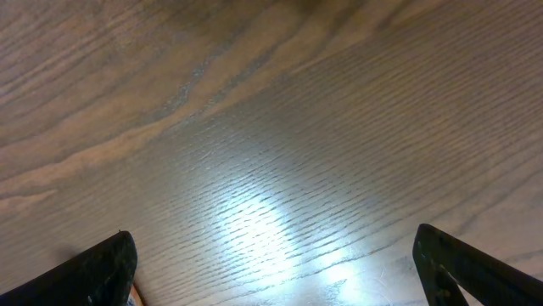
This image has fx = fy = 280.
Q: which one closer to camera, pixel <150, 222> or pixel <496, 61>?
A: Closer: pixel <496, 61>
Q: I'm wondering how far pixel <288, 123> is from pixel <343, 155>. In centimeters, please.
A: Roughly 4.9 centimeters in a straight line.
Q: For this image, determine the depth of pixel <417, 204>. In centimeters, please.
A: Roughly 22.2 centimeters from the viewpoint.
Q: Report the depth value at pixel <343, 155>. In centimeters, please.
A: Around 21.3 centimeters.
Q: Estimate how far from the lens pixel <238, 108> is. In centimeters, please.
A: 20.6 centimeters or so.
Q: Guess how far pixel <61, 186> is from the lens. In centimeters, please.
A: The depth is 22.7 centimeters.
Q: Is the camera more than 40 centimeters away from pixel <288, 123>?
A: No
